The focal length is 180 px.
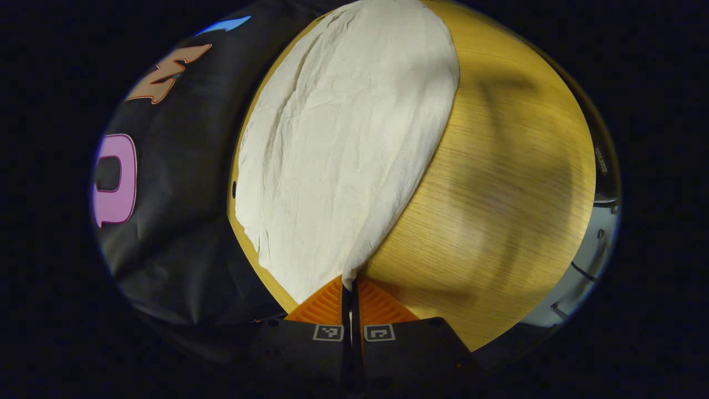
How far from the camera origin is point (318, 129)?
165 mm

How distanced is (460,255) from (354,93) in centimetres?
17.0

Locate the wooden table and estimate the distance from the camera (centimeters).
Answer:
[498,194], 7.3 centimeters

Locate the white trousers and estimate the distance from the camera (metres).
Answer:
[343, 138], 0.144 metres

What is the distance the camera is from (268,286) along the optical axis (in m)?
0.274

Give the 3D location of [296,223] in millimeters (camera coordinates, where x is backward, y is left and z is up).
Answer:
(-191, 66, -26)

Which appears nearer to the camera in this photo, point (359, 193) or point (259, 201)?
point (359, 193)

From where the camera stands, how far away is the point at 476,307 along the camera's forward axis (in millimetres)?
76

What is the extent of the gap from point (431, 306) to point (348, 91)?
0.218 meters

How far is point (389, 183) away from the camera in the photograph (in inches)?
4.39

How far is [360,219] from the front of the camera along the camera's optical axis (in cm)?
13.3

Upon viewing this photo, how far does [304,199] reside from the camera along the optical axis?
17.9cm

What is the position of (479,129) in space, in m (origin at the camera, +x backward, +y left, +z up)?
(-0.076, -0.074, 0.049)

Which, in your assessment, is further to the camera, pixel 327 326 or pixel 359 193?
pixel 359 193

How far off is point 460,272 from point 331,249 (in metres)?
0.109

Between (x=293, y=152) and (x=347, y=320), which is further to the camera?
(x=293, y=152)

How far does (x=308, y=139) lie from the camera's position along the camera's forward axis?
0.175 meters

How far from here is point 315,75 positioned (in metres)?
0.172

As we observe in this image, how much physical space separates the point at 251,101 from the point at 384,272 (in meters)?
0.600
